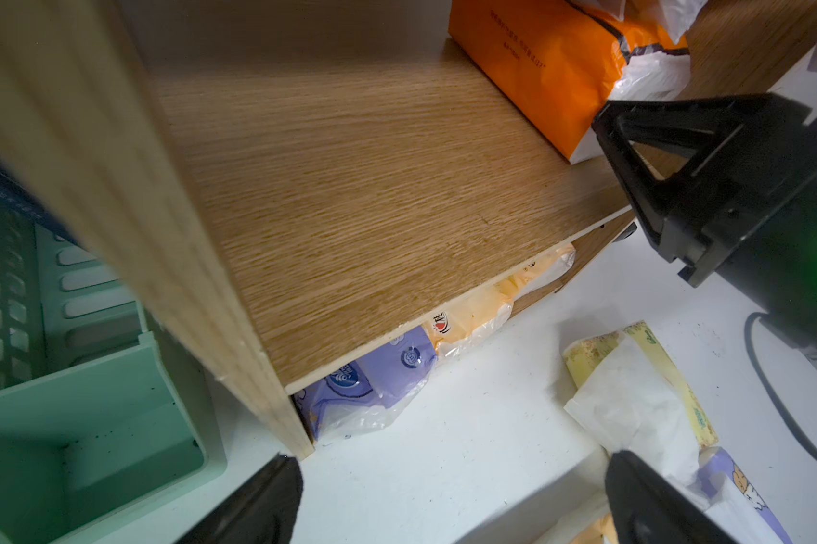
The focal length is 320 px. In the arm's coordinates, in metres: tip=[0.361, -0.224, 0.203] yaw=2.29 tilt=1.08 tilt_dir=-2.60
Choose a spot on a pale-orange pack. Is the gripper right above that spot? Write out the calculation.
Pale-orange pack: at (565, 58)
Where the gripper would land: (382, 494)
Gap right in the picture ~ 0.061 m
Gap up in the picture ~ 0.207 m
Picture right, in the arm's axes = (cos(yaw), sin(yaw)) = (cos(2.29), sin(2.29)) = (-0.659, 0.752)
Picture up, in the arm's axes = (-sin(yaw), cos(yaw)) = (-0.752, -0.659)
Move = gap right * picture right + gap up * picture up = 0.061 * (-0.659, 0.752) + 0.207 * (-0.752, -0.659) = (-0.196, -0.091) m
Target = tip + move = (0.361, -0.224) + (-0.196, -0.091) = (0.165, -0.315) m
Distance to move = sqrt((-0.196)**2 + (-0.091)**2) = 0.216 m
Lined up (within 0.02 m)? 0.216 >= 0.02, so no
